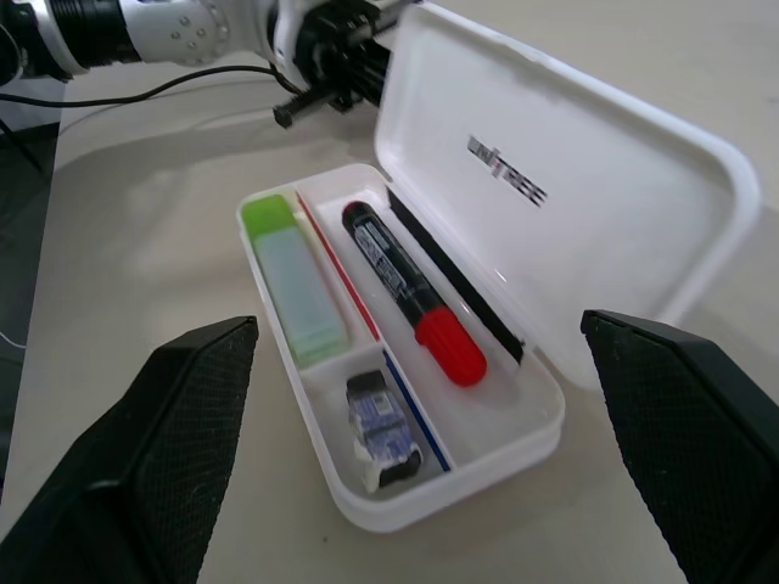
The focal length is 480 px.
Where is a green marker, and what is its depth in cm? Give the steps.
Location: (312, 323)
Endpoints: (269, 288), (318, 268)
Size in the image = √((318 - 269)² + (288 - 268)²) = 53 px
Physical size ≈ 2.7 cm
Distance from the camera = focal length × physical size / size in the image = 480 × 2.7 / 53 = 24.5 cm
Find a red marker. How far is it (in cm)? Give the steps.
Location: (440, 331)
Endpoints: (398, 305), (429, 281)
Size in the image = √((429 - 398)² + (305 - 281)²) = 39 px
Physical size ≈ 1.9 cm
Distance from the camera = focal length × physical size / size in the image = 480 × 1.9 / 39 = 23.4 cm
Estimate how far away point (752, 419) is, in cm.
6.0
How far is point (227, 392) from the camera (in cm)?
8.3
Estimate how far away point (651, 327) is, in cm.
8.4
